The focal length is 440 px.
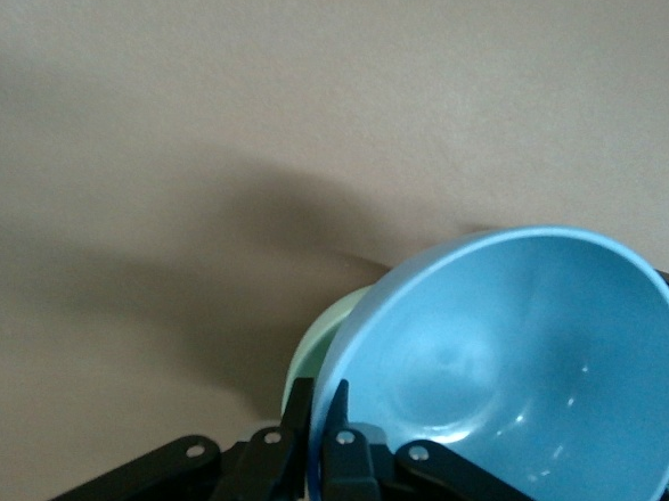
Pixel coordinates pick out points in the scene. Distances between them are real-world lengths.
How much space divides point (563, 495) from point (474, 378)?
0.053 metres

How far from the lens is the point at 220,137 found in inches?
8.96

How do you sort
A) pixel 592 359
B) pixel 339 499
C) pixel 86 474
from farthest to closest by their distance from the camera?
pixel 86 474 > pixel 592 359 > pixel 339 499

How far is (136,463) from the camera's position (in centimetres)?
10.6

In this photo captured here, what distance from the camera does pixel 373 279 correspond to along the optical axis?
0.269 meters

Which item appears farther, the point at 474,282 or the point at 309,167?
the point at 309,167

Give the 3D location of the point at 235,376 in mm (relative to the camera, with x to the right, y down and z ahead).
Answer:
(-60, 77, 271)

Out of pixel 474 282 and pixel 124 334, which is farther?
pixel 124 334

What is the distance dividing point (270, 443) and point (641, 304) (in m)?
0.131

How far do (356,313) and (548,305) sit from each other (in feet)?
0.273

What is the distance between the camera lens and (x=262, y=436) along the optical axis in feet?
0.391

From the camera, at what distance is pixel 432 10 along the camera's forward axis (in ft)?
0.749

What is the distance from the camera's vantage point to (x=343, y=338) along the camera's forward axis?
5.34 inches

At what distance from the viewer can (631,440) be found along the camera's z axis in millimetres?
157

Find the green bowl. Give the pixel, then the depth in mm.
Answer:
(312, 350), 210 mm

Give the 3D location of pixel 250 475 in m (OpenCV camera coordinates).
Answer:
(-0.018, 0.049, 0.095)

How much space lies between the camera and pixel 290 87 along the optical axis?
0.744ft

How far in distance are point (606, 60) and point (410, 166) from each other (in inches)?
5.28
